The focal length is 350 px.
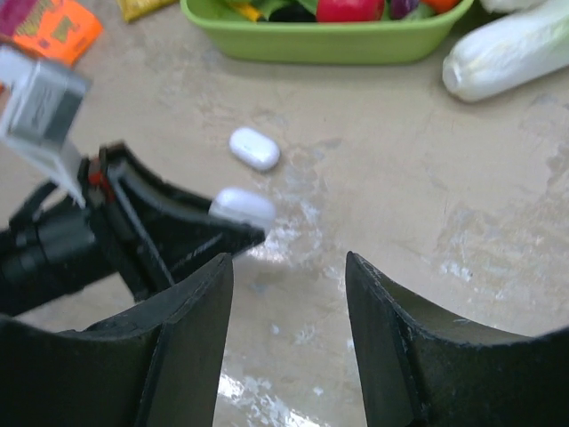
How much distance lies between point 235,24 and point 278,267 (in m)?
0.286

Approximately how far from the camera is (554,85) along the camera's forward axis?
396 millimetres

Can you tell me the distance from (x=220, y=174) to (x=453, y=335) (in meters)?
0.391

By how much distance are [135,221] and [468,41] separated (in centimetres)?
36.8

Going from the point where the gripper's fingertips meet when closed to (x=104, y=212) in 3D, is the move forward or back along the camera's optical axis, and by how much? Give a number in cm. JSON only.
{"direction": "forward", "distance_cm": 5.4}

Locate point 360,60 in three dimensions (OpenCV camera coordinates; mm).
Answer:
(86, -198, 433)

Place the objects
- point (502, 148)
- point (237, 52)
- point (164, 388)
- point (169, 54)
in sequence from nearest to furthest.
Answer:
point (164, 388) → point (502, 148) → point (237, 52) → point (169, 54)

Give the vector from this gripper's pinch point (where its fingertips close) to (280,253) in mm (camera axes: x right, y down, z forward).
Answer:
(-11, 19, 232)

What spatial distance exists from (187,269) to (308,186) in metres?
0.196

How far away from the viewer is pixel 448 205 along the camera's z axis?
1.212 feet

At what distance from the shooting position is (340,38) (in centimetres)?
39.3

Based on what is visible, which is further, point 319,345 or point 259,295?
point 259,295

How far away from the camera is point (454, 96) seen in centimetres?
41.3

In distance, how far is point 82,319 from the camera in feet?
1.288

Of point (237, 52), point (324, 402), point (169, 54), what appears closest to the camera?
point (324, 402)

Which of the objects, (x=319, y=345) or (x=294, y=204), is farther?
(x=294, y=204)

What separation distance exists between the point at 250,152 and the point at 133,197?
212 millimetres

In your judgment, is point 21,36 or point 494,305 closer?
point 494,305

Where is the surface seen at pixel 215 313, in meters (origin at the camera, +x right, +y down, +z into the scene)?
(-0.025, 0.031, 0.113)

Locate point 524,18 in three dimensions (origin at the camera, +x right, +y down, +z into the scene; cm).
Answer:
(23.5, -20.3, 34.9)

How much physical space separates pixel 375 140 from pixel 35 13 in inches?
21.98

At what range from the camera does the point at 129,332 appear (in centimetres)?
6.7

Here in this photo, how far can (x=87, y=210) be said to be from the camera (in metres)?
0.200

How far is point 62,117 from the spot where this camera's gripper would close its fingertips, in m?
0.140

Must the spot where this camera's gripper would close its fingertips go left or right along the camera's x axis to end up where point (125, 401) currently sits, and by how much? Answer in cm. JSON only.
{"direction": "left", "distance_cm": 2.7}

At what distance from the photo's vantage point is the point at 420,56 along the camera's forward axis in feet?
1.379

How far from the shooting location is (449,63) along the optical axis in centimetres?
37.8
